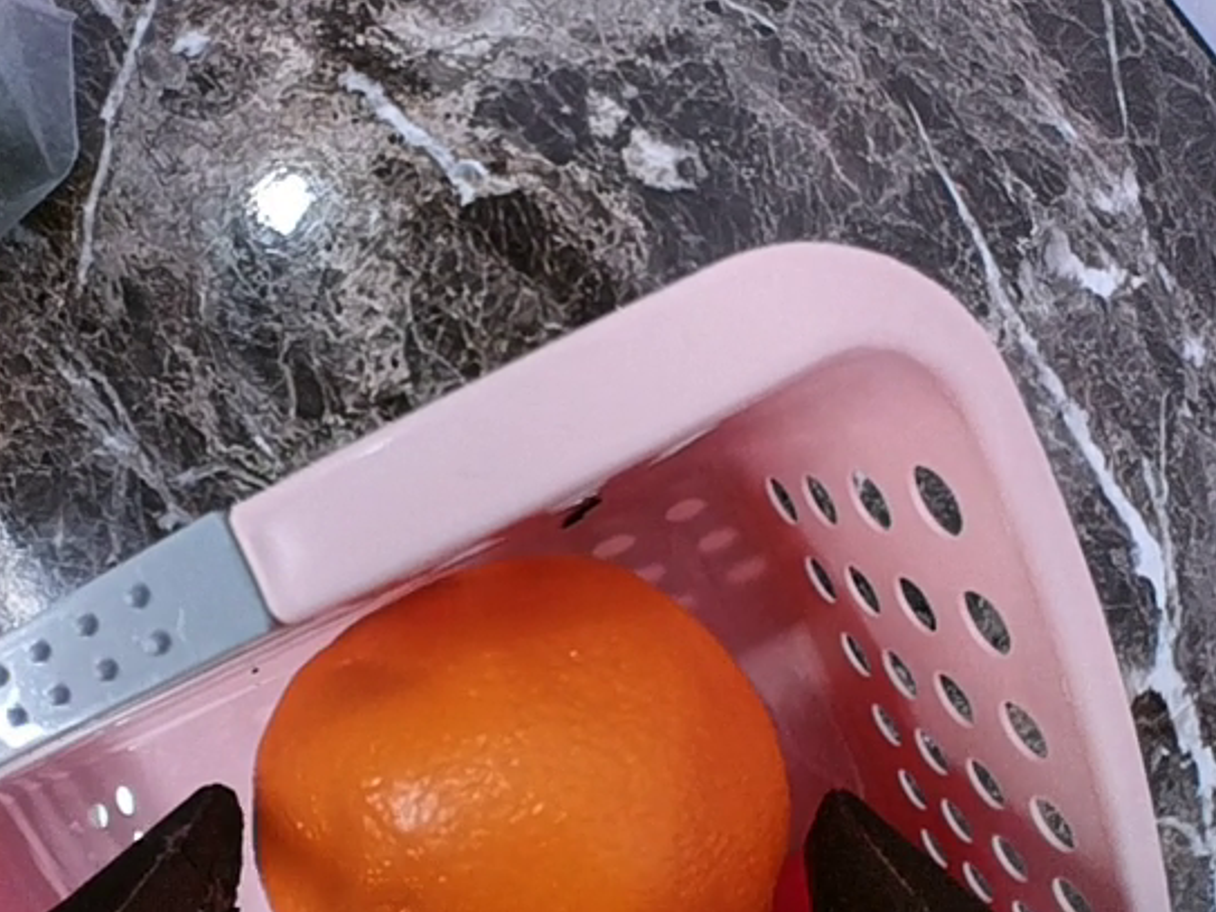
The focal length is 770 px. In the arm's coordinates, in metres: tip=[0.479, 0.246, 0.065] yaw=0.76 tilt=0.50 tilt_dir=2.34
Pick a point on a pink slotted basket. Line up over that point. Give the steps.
Pink slotted basket: pixel (885, 498)
Going straight down, the gripper lands at: (526, 839)
Offset right in the picture ≈ 0.044 m
Offset up in the picture ≈ 0.045 m
Picture right, in the arm's axes = (cos(yaw), sin(yaw)) = (cos(0.76), sin(0.76)) = (0.725, 0.689)
Picture up, in the arm's axes = (-sin(yaw), cos(yaw)) = (-0.689, 0.725)
Move = offset right · picture right + offset up · picture up = 0.044 · (0.725, 0.689) + 0.045 · (-0.689, 0.725) = (0.001, 0.063) m
New position = tip + move = (0.479, 0.246) + (0.001, 0.063) = (0.480, 0.309) m
Distance to move = √(0.001² + 0.063²) = 0.063 m
Lined up already (within 0.02 m)? 0.063 ≥ 0.02, so no
